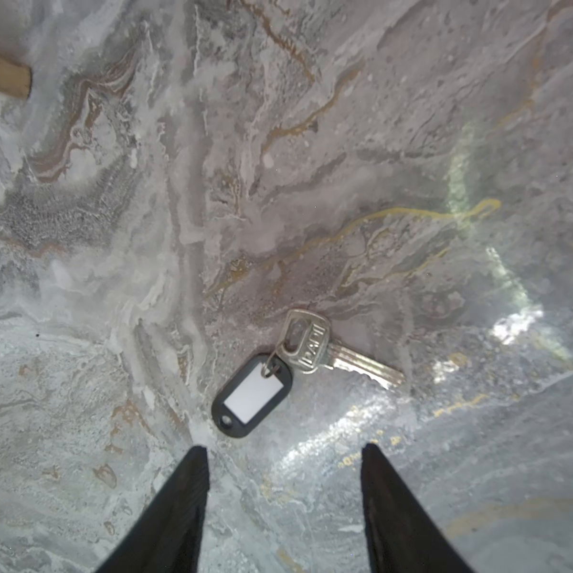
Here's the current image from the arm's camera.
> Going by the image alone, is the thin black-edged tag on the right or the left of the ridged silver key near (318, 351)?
left
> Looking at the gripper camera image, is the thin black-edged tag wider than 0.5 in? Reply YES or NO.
YES
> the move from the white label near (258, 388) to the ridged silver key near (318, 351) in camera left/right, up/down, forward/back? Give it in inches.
right 1.0, up 0.7, back 0.4
